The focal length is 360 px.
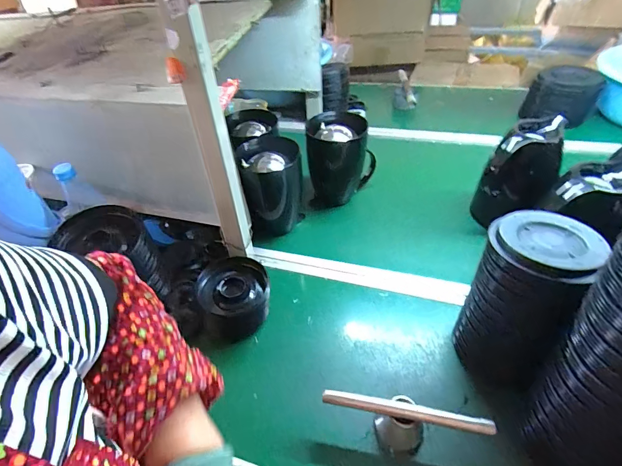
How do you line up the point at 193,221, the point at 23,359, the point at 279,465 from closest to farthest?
the point at 23,359 < the point at 279,465 < the point at 193,221

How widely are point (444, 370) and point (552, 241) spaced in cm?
24.2

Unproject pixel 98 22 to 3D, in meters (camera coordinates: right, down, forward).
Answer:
(-0.546, -0.541, 0.874)

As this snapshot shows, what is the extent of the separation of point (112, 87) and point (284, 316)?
49.4 centimetres

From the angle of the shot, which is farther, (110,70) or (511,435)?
(110,70)

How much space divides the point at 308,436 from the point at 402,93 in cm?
98.6

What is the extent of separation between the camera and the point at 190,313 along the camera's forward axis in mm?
650

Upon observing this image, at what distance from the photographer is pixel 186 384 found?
1.043 ft

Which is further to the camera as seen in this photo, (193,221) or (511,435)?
(193,221)

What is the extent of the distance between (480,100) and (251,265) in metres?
1.034

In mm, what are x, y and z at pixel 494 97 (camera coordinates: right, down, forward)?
(593, -445, 1234)

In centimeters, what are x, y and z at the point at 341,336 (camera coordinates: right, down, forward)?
(4.8, 17.0, 60.9)

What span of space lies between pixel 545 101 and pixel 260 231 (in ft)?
2.947

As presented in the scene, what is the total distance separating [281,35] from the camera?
2.997 ft

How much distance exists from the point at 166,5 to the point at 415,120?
104.8cm

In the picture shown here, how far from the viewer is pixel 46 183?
767 millimetres

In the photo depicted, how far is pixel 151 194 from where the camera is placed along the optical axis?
0.734m

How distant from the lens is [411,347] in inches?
23.28

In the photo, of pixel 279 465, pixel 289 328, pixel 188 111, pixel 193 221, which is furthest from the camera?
pixel 193 221

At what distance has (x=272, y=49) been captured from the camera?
94.8cm

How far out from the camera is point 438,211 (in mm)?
836

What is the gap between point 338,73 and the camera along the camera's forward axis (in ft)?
3.503

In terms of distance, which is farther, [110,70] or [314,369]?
[110,70]
